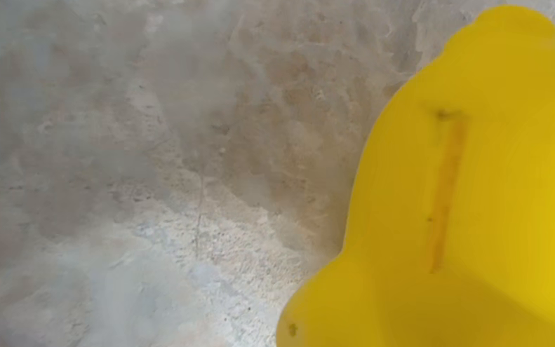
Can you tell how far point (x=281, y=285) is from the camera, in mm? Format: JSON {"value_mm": 162}
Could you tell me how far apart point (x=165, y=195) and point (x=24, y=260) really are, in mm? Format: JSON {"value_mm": 36}
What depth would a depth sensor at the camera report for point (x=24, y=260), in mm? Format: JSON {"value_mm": 139}
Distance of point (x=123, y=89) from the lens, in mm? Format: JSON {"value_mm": 143}
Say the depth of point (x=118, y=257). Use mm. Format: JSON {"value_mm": 146}
